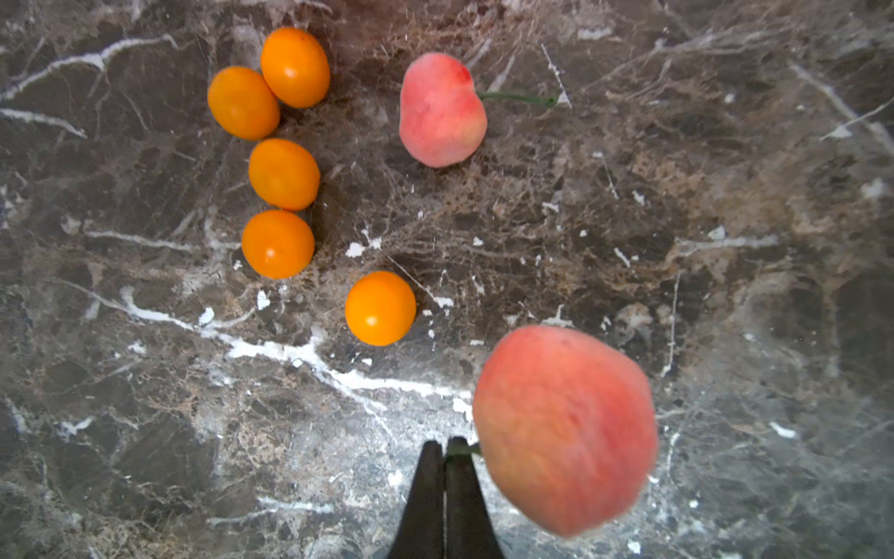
Considering the location of the pink fruit at x=442, y=109, what displacement along the camera's left/right, up/down and forward/back would the fruit stem at x=547, y=101 need to reach it? Measure in mm.
=> 53 millimetres left, 19 millimetres down and 30 millimetres back.
Quick one: the pink fruit at x=442, y=109 wider than 50 millimetres? Return a boolean.
=> False
